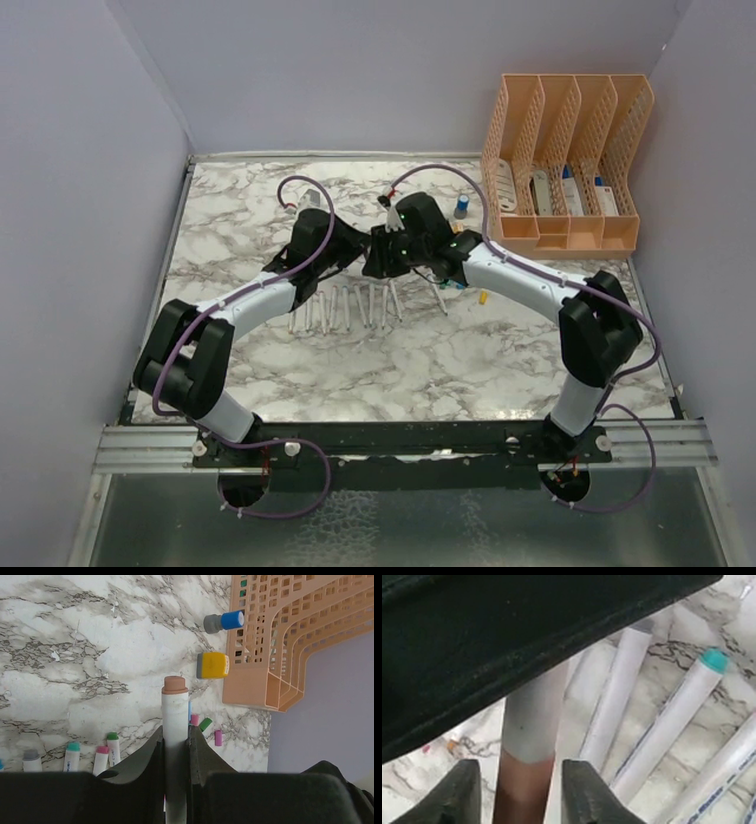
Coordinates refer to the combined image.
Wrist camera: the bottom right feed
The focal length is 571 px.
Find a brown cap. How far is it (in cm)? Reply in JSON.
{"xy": [521, 814], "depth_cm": 12.7}
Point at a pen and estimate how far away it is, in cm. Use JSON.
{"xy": [533, 719], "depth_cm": 11.7}
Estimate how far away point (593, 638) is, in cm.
10.1
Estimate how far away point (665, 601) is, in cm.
10.3
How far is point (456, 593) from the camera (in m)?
0.096
